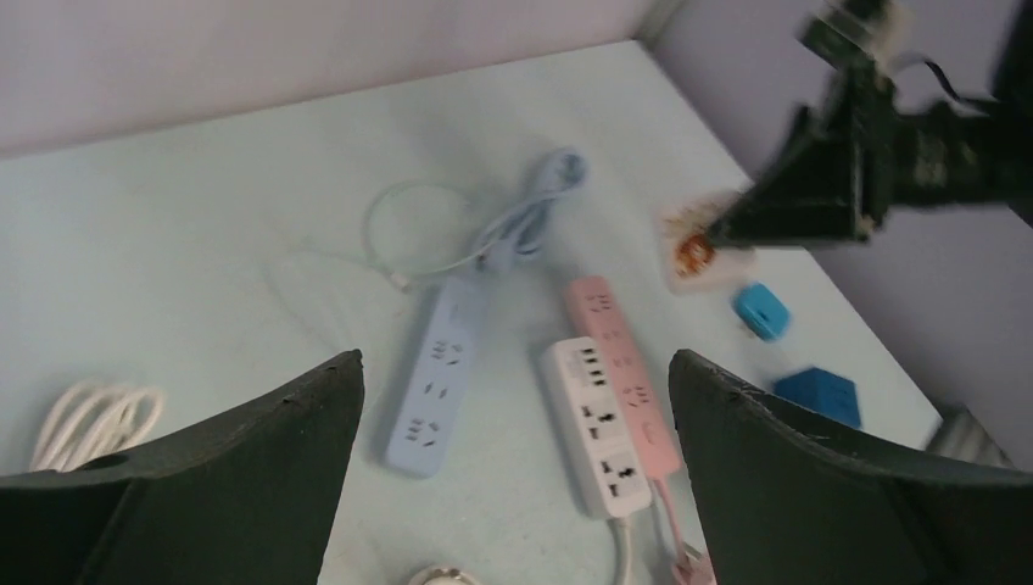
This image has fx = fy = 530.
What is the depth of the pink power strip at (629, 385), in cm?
50.0
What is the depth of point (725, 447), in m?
0.105
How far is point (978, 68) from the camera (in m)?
0.580
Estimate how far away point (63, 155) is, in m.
0.419
